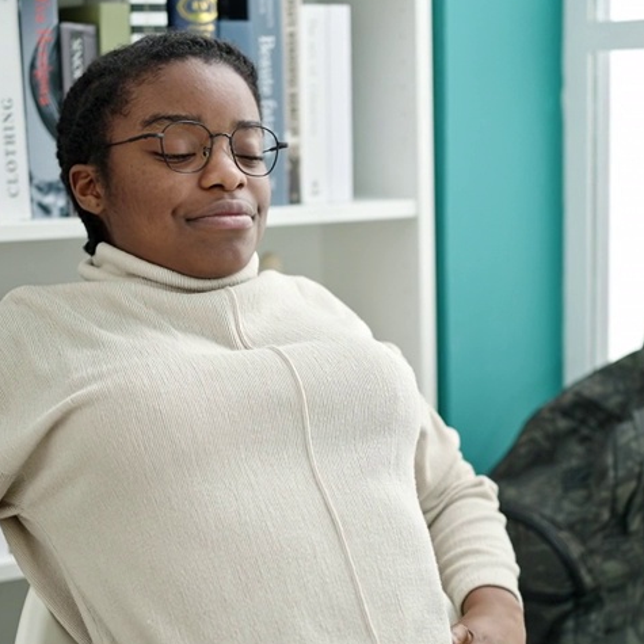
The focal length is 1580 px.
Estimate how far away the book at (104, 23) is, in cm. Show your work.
Endpoints: (59, 18), (130, 18)
Real size ≈ 10.0 cm
Size in the image = 130 - 59 = 71 px
Distance = focal length · real size / size in the image = 1580 · 10.0 / 71 = 222.5 cm
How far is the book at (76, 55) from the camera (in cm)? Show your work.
Endpoints: (61, 22), (63, 98)
Real size ≈ 10.7 cm
Size in the image = √((63 - 61)² + (98 - 22)²) = 76 px
Distance = focal length · real size / size in the image = 1580 · 10.7 / 76 = 222.4 cm
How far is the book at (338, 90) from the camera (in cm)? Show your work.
Endpoints: (338, 3), (340, 202)
Real size ≈ 31.2 cm
Size in the image = √((340 - 338)² + (202 - 3)²) = 199 px
Distance = focal length · real size / size in the image = 1580 · 31.2 / 199 = 247.7 cm
